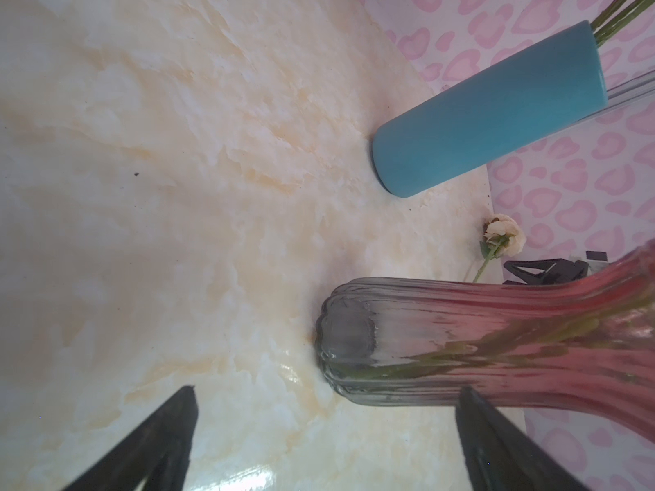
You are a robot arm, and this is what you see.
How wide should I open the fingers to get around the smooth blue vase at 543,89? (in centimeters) around 8.2 cm
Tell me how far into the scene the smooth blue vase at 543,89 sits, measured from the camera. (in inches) around 9.5 in
